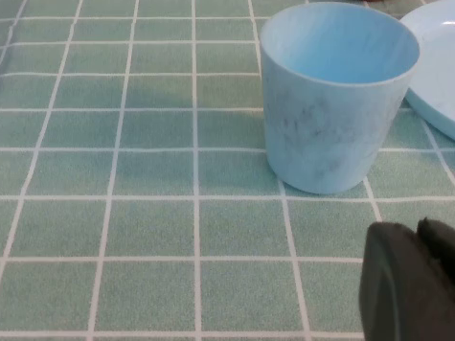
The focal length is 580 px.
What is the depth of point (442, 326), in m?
0.077
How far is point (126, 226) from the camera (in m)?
0.319
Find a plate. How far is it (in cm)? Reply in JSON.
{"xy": [451, 86], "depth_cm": 41.2}
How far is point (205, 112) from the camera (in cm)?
39.9
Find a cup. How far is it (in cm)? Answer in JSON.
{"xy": [338, 60], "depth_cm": 33.8}
